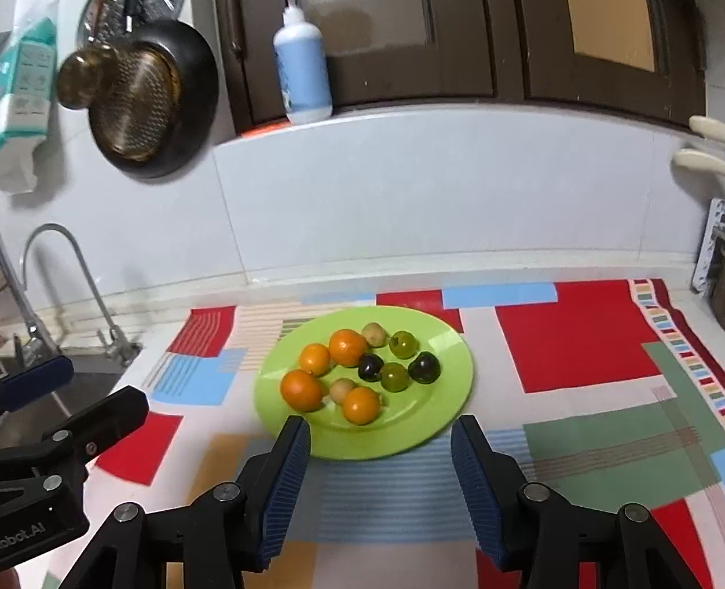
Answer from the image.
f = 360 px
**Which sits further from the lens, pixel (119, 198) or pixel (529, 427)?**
Comparing pixel (529, 427) with pixel (119, 198), the object at greater depth is pixel (119, 198).

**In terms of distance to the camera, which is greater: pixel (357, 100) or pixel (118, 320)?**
Of the pair pixel (357, 100) and pixel (118, 320), the one farther out is pixel (118, 320).

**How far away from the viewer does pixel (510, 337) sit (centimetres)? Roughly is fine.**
In camera coordinates, pixel (510, 337) has a depth of 38 cm.

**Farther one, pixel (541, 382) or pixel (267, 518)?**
For pixel (541, 382) versus pixel (267, 518), the deeper object is pixel (541, 382).

